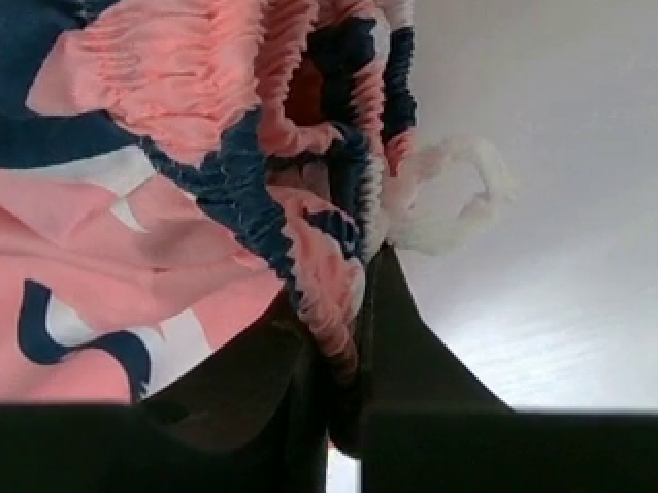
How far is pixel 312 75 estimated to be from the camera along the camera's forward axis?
0.437 feet

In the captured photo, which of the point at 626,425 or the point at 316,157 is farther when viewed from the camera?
the point at 316,157

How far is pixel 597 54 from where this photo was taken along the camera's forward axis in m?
0.207

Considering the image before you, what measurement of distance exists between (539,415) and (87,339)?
0.641 feet

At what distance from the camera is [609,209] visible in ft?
0.719

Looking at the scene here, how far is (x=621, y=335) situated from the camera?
9.05 inches

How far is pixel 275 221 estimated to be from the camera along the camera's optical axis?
11.4 centimetres

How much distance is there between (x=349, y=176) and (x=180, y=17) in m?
0.035

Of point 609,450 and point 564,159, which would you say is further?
point 564,159

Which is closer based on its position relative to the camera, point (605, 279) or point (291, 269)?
point (291, 269)

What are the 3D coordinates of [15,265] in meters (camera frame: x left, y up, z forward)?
(0.083, -0.004, 0.222)

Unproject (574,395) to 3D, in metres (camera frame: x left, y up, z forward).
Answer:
(-0.073, -0.044, 0.239)

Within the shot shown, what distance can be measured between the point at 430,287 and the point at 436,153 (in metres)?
0.042

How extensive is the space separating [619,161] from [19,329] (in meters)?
0.167

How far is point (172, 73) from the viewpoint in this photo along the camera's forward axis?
11.8 cm

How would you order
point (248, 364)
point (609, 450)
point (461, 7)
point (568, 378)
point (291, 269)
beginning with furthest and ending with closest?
point (568, 378)
point (461, 7)
point (291, 269)
point (248, 364)
point (609, 450)

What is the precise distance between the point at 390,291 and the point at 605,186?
0.121 metres

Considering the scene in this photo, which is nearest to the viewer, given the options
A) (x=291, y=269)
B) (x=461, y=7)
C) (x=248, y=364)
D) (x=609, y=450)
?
(x=609, y=450)

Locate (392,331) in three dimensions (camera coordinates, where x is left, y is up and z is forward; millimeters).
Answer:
(-8, -10, 103)

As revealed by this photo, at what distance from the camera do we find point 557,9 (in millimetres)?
206

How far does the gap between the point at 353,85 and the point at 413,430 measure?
102 mm

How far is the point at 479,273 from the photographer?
23.5 centimetres

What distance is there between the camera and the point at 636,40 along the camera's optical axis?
20.3 cm
